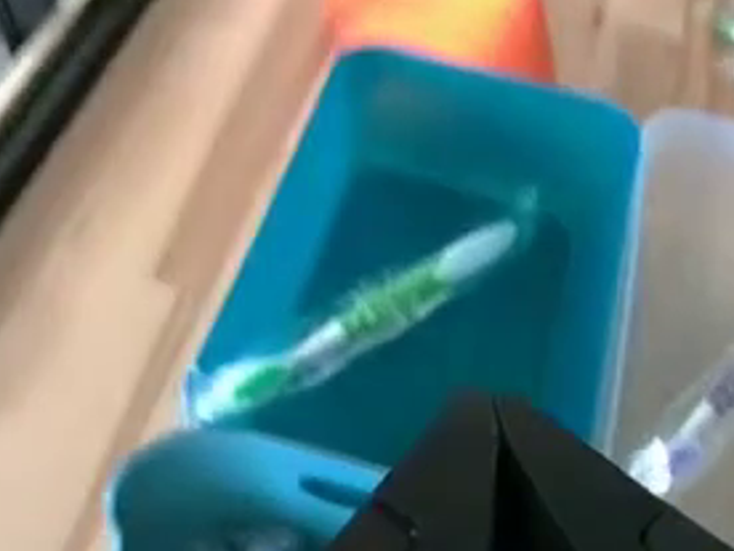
Of the surface at (22, 75) and the surface at (522, 363), which sits deeper in the scene? Tell me briefly. The surface at (22, 75), by depth.
Is the surface at (227, 536) more remote from the camera than the surface at (503, 461)? Yes.
Checking: how far is the surface at (554, 246) from my camera right now? Tell me briefly. Maybe 380 mm.
How far back from the lens is the surface at (493, 41)? Tell me briefly. 383 mm or so.
How far away does the surface at (541, 443) sit from the point where this was shot? Tell me briefly. Maybe 88 mm.
Not the pixel distance, the real one: how far is the surface at (503, 461) from the surface at (541, 443)? Answer in a sentence. The distance is about 5 mm.
